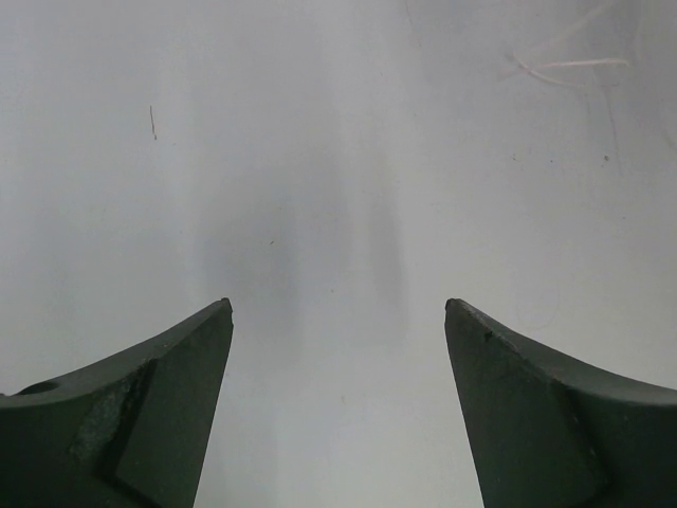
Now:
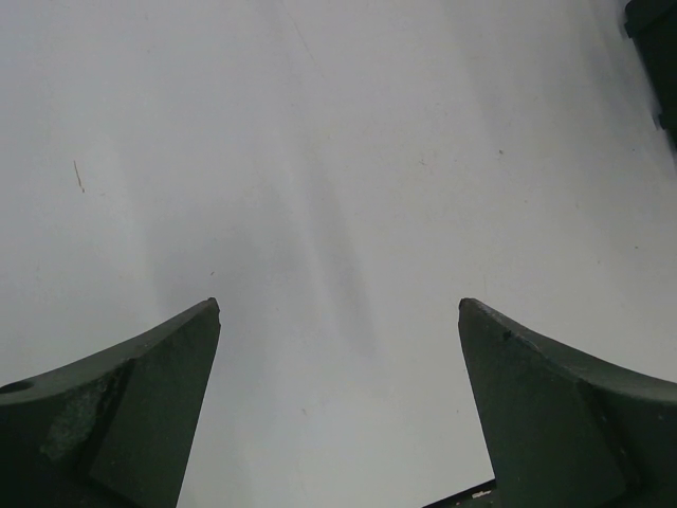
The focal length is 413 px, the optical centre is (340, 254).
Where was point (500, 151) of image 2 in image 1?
[606, 158]
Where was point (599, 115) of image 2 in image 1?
out of view
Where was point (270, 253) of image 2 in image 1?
[332, 231]
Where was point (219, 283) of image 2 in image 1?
[276, 253]
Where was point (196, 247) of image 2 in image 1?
[258, 213]
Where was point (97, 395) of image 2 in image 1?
on the gripper
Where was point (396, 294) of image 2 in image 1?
[458, 297]
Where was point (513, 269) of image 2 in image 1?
[593, 292]
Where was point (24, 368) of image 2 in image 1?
[81, 305]
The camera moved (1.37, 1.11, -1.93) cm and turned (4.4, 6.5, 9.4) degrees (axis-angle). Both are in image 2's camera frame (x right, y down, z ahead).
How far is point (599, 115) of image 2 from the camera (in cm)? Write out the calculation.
Same point in image 1: out of view, so can't triangulate
Depth by eye ≈ 36.4 cm
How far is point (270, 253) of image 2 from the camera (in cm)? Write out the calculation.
Same point in image 1: (332, 231)
Lens distortion: small
Without the rotation = (332, 231) rotated by (-4.4, -6.5, -9.4) degrees = (284, 268)
Shift in y = 268 − 253 = 15 px
Pixels from centre = 268 − 254 = 14 px
Depth = (focal length × move down − pixels from centre × move ahead) ÷ shift = (413 × 1.11 − 14 × (-1.93)) ÷ 15 = (458.43 − (-27.02)) ÷ 15 = 485.45 ÷ 15 = 32.4 cm
